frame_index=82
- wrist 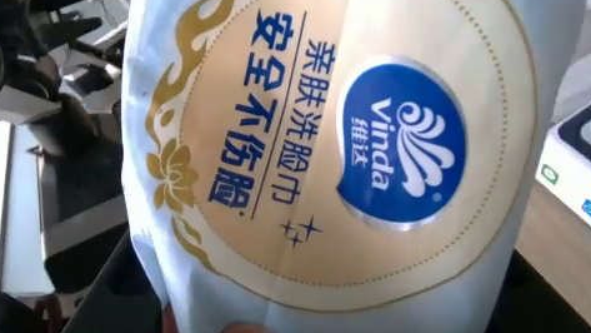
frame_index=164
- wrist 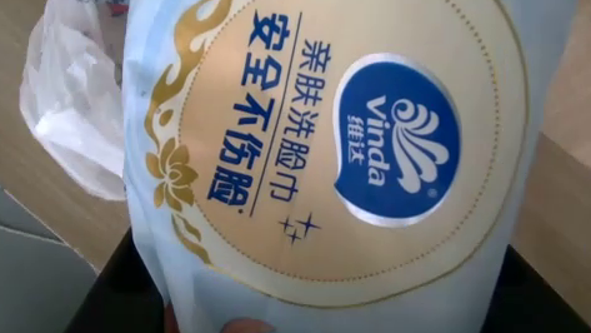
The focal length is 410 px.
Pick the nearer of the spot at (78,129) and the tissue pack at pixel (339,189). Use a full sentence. Of the spot at (78,129) and the tissue pack at pixel (339,189), nearest the camera position is the tissue pack at pixel (339,189).
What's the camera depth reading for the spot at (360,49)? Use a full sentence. From where the picture was taken, the spot at (360,49) is about 64 mm away.
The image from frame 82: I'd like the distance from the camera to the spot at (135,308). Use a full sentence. Along the camera's viewing axis, the spot at (135,308) is 75 mm out.
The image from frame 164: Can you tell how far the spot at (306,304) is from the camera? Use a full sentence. The spot at (306,304) appears at a camera distance of 69 mm.
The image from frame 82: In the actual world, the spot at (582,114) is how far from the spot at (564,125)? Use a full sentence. The distance from the spot at (582,114) to the spot at (564,125) is 18 mm.
